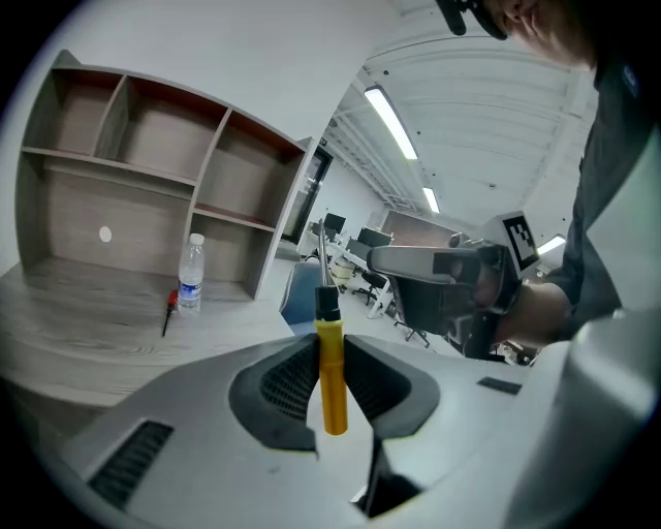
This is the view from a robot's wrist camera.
Prompt: Camera distance of the screwdriver at (334, 373) in m? Format: JSON
Response: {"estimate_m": 0.104}

Prompt: Check if the surface at (217, 194) is closer to camera than the surface at (350, 153). Format: JSON
Response: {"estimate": true}

Prompt: What is the depth value of the surface at (295, 384) in m? Format: JSON
Response: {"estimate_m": 0.082}

Prompt: How far is the surface at (384, 213) from me, looking through this camera in m? Format: JSON
Response: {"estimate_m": 5.140}

Prompt: Say which is nearer to the lens: the surface at (291, 279) or the surface at (195, 220). Format: JSON
Response: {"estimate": "surface at (195, 220)"}

Prompt: Now find how far the screwdriver at (334, 373) is from the surface at (350, 153). I need it in m. Format: JSON
Response: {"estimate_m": 4.161}

Prompt: Tell me the distance from the camera to the surface at (362, 249). I need it in m. Format: JSON
Response: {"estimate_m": 2.634}

